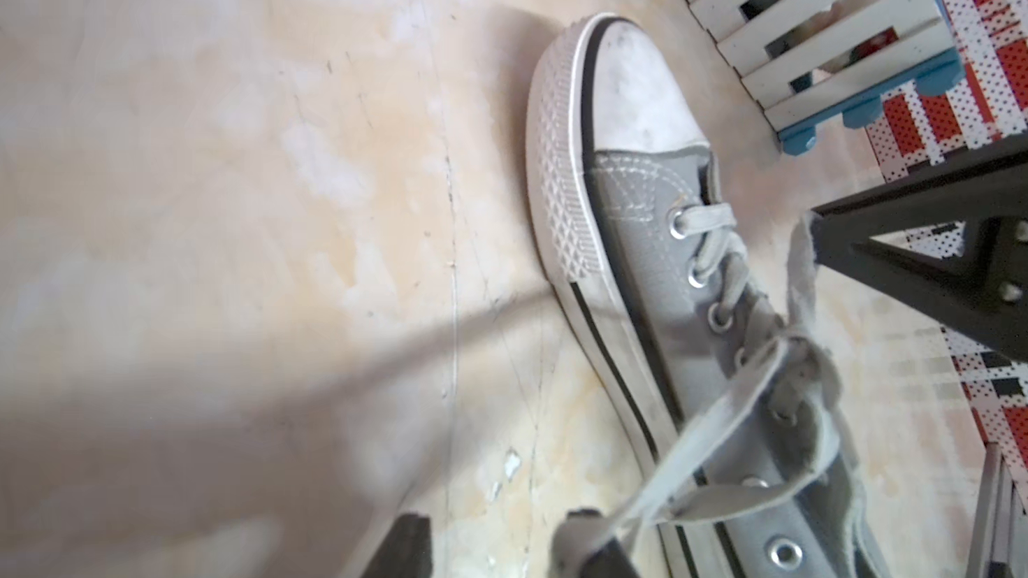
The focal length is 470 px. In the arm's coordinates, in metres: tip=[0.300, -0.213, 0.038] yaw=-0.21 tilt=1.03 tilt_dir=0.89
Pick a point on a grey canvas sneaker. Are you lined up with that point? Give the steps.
Grey canvas sneaker: pixel (801, 573)
Going straight down, the gripper lands at: (425, 530)
Offset right in the image ≈ 0.099 m
Offset up in the image ≈ -0.013 m
Image right, in the arm's axes = (cos(yaw), sin(yaw)) = (cos(-0.21), sin(-0.21)) = (0.978, -0.208)
Image up, in the arm's axes = (-sin(yaw), cos(yaw)) = (0.208, 0.978)
Move = offset right * image right + offset up * image up = 0.099 * (0.978, -0.208) + (-0.013) * (0.208, 0.978) = (0.094, -0.033) m
Target = tip + move = (0.300, -0.213) + (0.094, -0.033) = (0.394, -0.246) m
Distance to move = sqrt(0.094^2 + (-0.033)^2) = 0.100 m
Lined up (within 0.02 m)? 0.100 >= 0.02, so no
